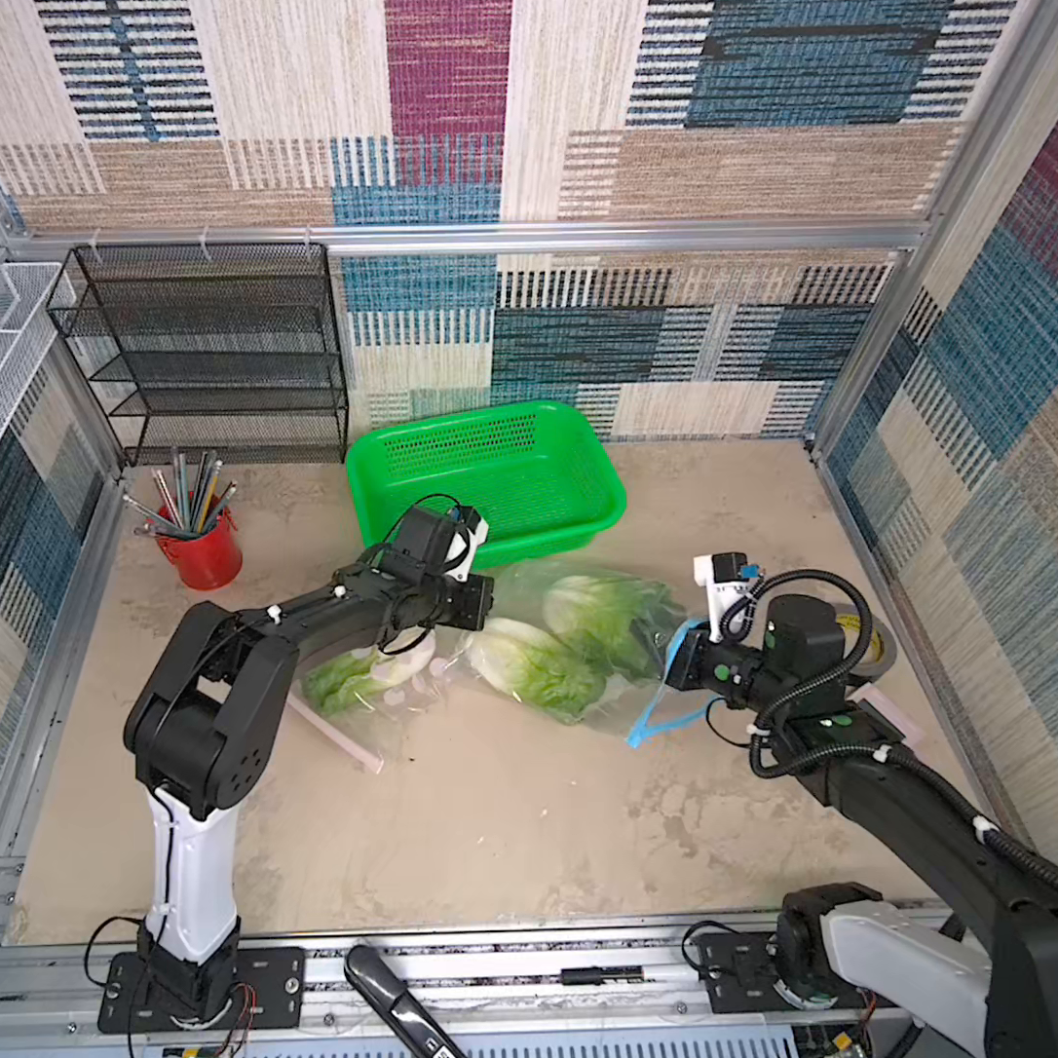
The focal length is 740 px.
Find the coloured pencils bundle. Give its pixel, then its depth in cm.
(203, 507), 102.4 cm
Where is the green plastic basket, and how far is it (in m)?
(532, 475), 1.190 m
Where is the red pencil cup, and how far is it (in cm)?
(209, 560), 106.0 cm
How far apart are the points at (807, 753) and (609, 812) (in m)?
0.294
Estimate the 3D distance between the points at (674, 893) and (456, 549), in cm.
44.7
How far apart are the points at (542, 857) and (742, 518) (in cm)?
60.0
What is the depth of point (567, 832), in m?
0.845
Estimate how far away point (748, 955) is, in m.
0.761
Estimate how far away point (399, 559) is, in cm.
78.8
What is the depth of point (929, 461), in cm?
100.2
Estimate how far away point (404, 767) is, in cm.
89.8
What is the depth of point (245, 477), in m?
1.198
